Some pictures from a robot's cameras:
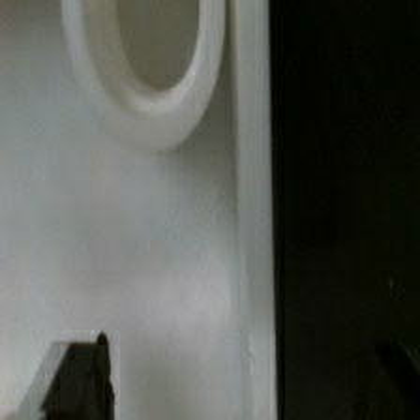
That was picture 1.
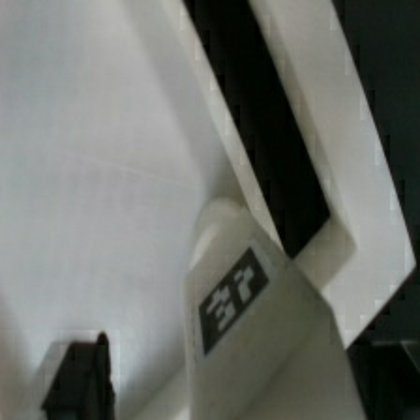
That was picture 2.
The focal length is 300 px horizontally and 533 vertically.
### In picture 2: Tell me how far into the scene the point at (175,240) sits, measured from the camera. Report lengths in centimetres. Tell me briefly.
The point at (175,240) appears at a camera distance of 15.4cm.

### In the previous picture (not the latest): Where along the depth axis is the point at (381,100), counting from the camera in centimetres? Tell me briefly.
The camera is separated from the point at (381,100) by 9.6cm.

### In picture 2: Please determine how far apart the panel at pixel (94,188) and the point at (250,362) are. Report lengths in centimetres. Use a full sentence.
A string stretched from the panel at pixel (94,188) to the point at (250,362) would measure 11.3cm.

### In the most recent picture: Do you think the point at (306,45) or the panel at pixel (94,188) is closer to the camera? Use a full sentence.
Looking at the point at (306,45) and the panel at pixel (94,188), what sits nearer the lens is the point at (306,45).

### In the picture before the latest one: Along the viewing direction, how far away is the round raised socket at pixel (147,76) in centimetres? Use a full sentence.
The camera sees the round raised socket at pixel (147,76) at a depth of 9.2cm.

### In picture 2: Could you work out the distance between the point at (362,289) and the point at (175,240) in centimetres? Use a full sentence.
Measured point to point, the point at (362,289) and the point at (175,240) are 8.9cm apart.

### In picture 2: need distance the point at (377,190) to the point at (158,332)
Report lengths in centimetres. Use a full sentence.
The distance separating the point at (377,190) and the point at (158,332) is roughly 11.3cm.

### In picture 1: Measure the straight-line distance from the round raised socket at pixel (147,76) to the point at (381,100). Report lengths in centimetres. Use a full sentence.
The segment joining the round raised socket at pixel (147,76) and the point at (381,100) has a length of 7.5cm.

